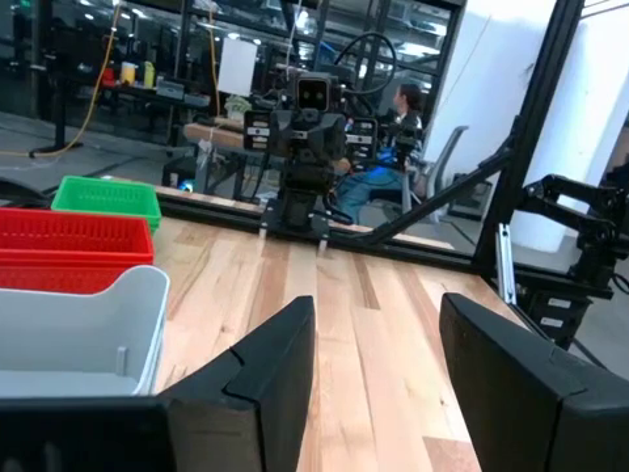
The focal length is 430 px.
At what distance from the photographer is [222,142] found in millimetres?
2162

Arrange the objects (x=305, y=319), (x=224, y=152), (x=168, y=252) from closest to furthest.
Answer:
(x=305, y=319) < (x=168, y=252) < (x=224, y=152)

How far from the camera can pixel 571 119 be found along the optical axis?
4156mm

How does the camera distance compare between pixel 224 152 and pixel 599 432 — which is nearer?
pixel 599 432

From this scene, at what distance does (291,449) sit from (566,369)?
0.165 ft

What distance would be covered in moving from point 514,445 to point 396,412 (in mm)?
336

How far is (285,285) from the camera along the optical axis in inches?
23.22

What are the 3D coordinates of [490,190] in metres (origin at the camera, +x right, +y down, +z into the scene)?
(0.348, -0.089, 0.819)

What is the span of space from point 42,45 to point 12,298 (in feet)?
14.952

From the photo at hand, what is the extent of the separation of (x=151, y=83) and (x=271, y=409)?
179.74 inches

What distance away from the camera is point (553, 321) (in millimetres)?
829

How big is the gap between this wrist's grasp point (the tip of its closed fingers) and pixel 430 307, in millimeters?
541

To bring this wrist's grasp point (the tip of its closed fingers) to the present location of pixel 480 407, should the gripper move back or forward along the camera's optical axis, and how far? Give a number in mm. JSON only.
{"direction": "back", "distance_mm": 28}

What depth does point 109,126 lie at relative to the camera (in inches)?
182.60

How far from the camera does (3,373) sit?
267mm

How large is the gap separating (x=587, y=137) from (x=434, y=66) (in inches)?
68.30

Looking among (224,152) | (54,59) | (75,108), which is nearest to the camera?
(224,152)

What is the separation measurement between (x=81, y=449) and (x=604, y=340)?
3454 millimetres

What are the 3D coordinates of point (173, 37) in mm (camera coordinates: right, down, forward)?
(-1314, -1860, 4053)

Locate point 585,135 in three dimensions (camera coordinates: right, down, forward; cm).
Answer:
(273.7, -101.4, 412.3)

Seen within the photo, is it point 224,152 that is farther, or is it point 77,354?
point 224,152

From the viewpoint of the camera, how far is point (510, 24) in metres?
4.410

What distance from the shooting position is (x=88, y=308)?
27.0 centimetres

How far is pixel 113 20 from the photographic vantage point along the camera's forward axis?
3894mm

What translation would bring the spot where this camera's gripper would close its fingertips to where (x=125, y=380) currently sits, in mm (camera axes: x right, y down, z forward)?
(-143, 77, 180)

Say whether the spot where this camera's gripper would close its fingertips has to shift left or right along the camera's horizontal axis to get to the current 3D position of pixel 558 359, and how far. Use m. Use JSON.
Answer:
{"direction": "right", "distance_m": 0.024}

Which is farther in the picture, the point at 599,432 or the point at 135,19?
the point at 135,19
